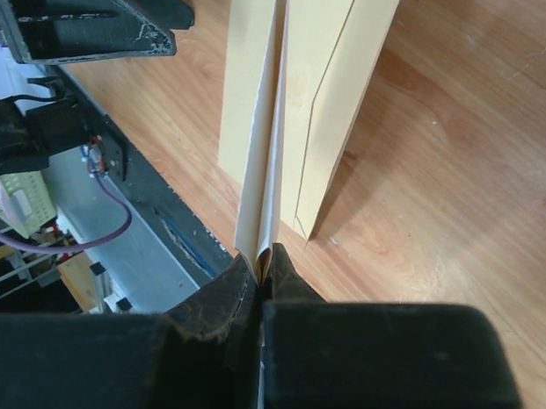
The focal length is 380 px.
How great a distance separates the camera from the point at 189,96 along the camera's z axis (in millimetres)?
328

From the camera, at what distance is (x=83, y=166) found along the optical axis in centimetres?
63.6

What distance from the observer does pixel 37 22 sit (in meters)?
0.21

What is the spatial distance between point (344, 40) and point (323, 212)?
11.9 centimetres

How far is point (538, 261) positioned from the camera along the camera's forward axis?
17.9 cm

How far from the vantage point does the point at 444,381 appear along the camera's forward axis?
3.0 centimetres

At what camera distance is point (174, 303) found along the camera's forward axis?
0.61 m

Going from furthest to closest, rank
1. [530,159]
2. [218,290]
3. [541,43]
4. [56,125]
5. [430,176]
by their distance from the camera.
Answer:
[56,125]
[430,176]
[530,159]
[541,43]
[218,290]

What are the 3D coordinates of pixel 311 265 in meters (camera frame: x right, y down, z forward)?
(0.032, 0.050, 0.311)

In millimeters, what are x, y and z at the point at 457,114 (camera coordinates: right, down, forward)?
(87, -43, 175)

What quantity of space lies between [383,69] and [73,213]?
2.722ft

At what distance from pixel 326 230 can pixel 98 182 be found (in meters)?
0.44

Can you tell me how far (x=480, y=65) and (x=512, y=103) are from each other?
0.02 metres

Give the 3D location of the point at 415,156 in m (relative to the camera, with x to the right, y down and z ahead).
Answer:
(0.077, -0.026, 0.200)

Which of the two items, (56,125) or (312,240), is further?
(56,125)

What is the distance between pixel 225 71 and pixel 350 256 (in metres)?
0.17

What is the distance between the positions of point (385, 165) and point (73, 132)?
429 millimetres

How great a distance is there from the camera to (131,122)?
43.5 cm

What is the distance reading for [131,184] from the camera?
1.667ft

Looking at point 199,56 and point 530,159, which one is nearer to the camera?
point 530,159

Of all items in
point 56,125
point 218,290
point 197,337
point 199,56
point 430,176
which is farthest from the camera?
point 56,125

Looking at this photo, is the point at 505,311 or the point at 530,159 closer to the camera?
the point at 530,159

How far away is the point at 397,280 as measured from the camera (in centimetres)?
25.0
